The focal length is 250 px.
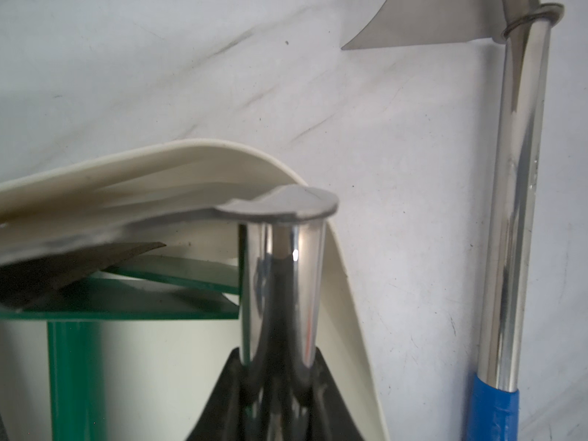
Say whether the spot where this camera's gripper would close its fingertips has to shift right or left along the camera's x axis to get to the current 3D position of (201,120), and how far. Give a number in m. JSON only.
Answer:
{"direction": "left", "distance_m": 0.055}

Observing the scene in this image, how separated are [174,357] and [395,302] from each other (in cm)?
15.7

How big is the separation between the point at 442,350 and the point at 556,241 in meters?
0.13

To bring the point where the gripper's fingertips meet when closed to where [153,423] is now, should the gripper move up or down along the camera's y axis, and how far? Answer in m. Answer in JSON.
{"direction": "down", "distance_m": 0.068}

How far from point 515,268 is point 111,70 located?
29.5 centimetres

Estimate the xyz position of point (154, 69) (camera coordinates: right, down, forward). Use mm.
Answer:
(-90, -91, 153)

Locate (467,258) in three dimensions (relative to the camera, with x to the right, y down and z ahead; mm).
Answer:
(134, 27, 202)

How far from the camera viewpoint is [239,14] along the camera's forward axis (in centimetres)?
16.4

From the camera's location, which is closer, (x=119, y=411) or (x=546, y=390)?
(x=119, y=411)

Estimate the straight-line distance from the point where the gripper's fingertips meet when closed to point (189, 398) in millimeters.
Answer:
102

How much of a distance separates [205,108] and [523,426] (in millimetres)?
336

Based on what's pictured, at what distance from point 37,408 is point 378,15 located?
32.6 cm

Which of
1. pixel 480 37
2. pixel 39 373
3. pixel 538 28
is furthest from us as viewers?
pixel 480 37

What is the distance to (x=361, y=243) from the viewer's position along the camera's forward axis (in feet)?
0.60

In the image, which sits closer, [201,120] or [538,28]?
[201,120]

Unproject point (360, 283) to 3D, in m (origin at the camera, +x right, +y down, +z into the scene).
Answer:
(0.047, 0.042, 0.182)

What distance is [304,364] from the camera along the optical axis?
6.7cm

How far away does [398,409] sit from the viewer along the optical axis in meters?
0.19

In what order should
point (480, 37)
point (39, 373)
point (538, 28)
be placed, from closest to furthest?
1. point (39, 373)
2. point (538, 28)
3. point (480, 37)

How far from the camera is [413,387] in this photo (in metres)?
0.19

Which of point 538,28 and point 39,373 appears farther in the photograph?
point 538,28

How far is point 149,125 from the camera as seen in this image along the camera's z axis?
152 mm

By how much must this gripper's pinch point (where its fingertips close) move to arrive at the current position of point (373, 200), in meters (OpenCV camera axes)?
(0.063, -0.064, 0.089)

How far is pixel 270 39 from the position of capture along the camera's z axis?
169 millimetres

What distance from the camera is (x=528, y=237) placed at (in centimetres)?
18.5

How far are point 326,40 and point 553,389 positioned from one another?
31.7 centimetres

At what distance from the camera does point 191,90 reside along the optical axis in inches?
6.21
